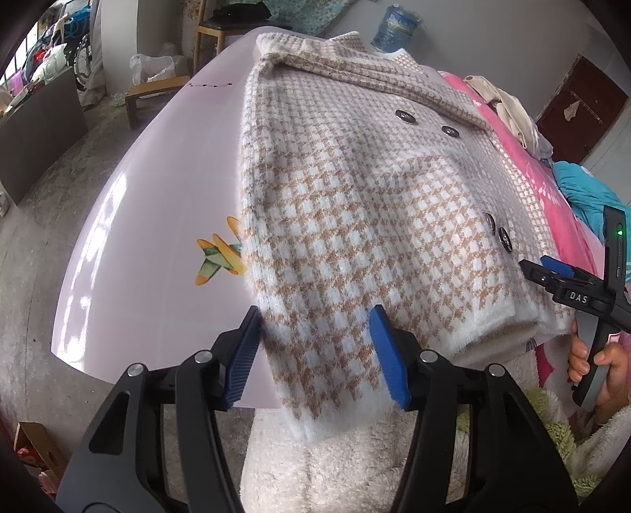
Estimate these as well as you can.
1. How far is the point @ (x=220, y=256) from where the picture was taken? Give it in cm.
12.6 cm
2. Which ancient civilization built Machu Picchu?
The Inca
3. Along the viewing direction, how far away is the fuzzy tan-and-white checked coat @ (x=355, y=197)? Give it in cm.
15.1 cm
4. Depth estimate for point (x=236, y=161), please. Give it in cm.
15.8 cm
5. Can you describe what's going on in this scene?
A fuzzy knitted garment is laid out on a glossy pale table in a lived-in room with a bare grey floor. Black gripper jaws with blue pads reach in from the bottom edge, and a hand at the right holds another black gripper device. Fabrics, a wooden stool and assorted household things fill the background.
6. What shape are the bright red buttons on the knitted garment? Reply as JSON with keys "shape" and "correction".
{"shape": "round", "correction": "The buttons are dark, not bright red."}
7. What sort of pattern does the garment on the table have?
A houndstooth-like check
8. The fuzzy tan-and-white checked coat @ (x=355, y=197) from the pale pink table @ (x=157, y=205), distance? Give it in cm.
12.8 cm
